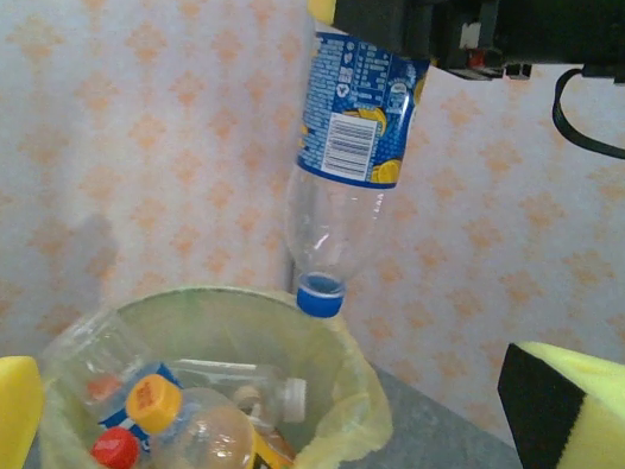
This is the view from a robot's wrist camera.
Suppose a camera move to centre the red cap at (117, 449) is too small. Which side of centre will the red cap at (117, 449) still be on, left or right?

Left

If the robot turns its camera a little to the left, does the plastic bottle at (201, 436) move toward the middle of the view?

Yes

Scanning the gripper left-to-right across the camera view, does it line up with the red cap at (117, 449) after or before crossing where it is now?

Before

